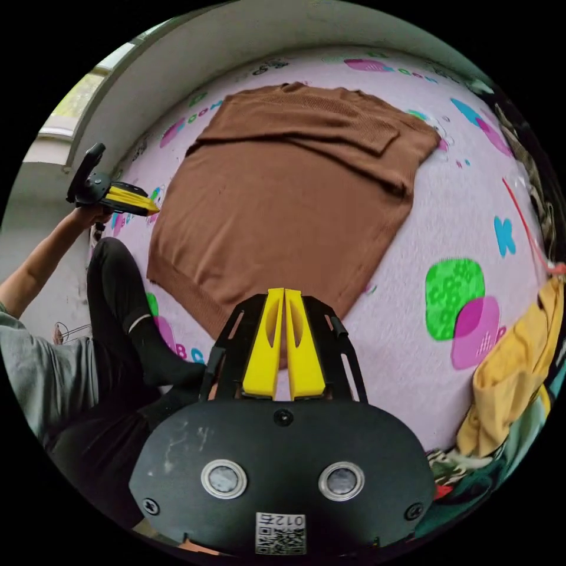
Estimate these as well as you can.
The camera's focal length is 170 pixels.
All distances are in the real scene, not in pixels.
dist pixel (384, 374) to pixel (211, 193)	19.5 inches.
range pixel (256, 426) to pixel (275, 163)	14.0 inches.
pixel (275, 163) vs pixel (256, 426) nearer	Pixel (256, 426).
pixel (328, 155) to pixel (414, 362) straight line	15.5 inches.
additional distance pixel (328, 155) beyond pixel (190, 416)	7.5 inches.
depth at pixel (414, 362)	8.7 inches.
